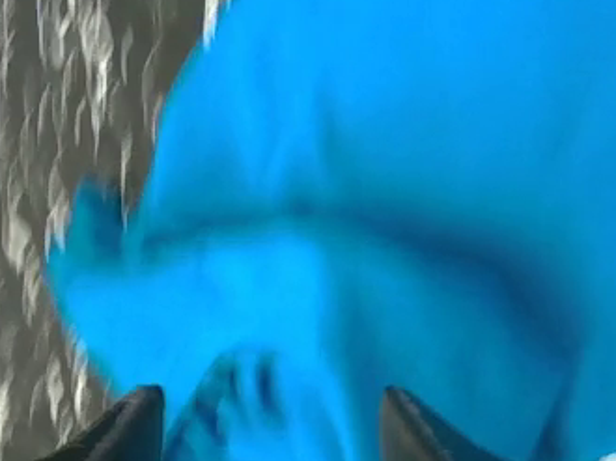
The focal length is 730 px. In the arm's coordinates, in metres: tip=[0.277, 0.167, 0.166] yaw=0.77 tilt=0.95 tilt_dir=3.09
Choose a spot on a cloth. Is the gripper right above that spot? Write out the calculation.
Cloth: pixel (514, 133)
Going straight down, the gripper lands at: (569, 290)
Gap right in the image ≈ -0.025 m
Gap up in the image ≈ 0.053 m
Image right, in the arm's axes = (cos(yaw), sin(yaw)) = (cos(0.77), sin(0.77)) = (0.718, 0.696)
Image up, in the arm's axes = (-sin(yaw), cos(yaw)) = (-0.696, 0.718)
Move = gap right × image right + gap up × image up = -0.025 × (0.718, 0.696) + 0.053 × (-0.696, 0.718) = (-0.055, 0.021) m
Target = tip + move = (0.277, 0.167) + (-0.055, 0.021) = (0.222, 0.188) m
Distance to move = √((-0.055)² + 0.021²) = 0.059 m
Lined up (within 0.02 m)? 0.059 ≥ 0.02, so no
